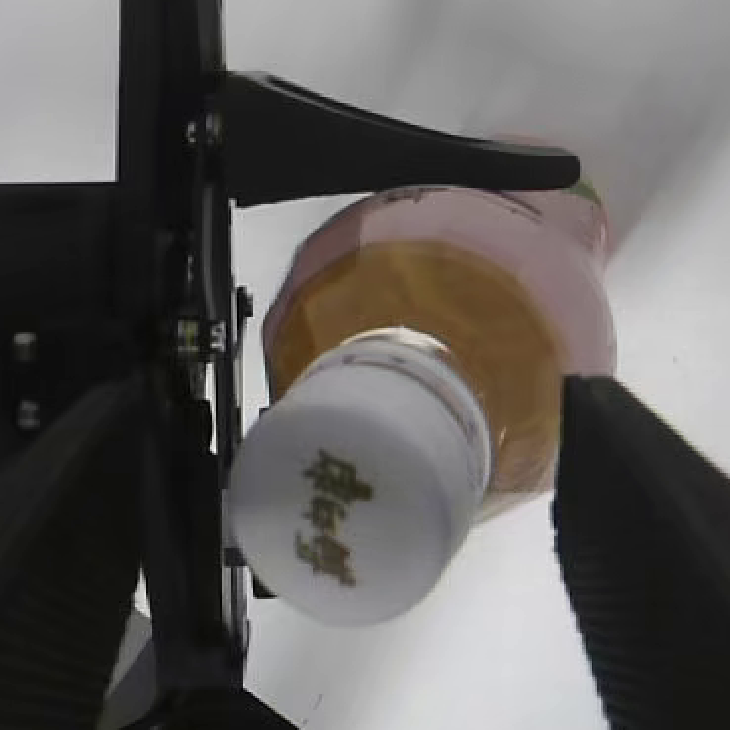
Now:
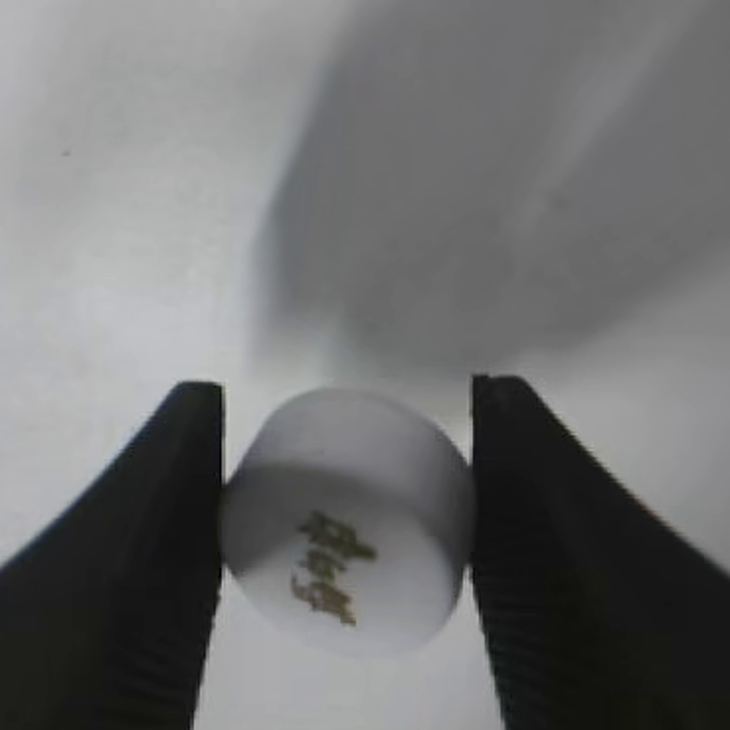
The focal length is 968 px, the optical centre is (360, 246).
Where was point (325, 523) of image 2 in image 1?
moved
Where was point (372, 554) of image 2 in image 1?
moved
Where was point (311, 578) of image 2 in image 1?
moved
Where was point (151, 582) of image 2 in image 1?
on the gripper
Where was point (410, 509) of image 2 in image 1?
moved
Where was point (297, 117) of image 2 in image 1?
out of view
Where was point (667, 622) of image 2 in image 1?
on the gripper
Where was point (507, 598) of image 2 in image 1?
on the gripper
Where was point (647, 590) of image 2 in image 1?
on the gripper
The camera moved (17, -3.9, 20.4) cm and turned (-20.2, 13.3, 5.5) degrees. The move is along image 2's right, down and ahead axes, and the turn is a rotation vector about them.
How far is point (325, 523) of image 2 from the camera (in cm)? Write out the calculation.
Match in image 1: it moved, so can't triangulate
Depth by eye ≈ 10.6 cm
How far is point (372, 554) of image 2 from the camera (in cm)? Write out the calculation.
Match in image 1: it moved, so can't triangulate
Depth by eye ≈ 10.6 cm
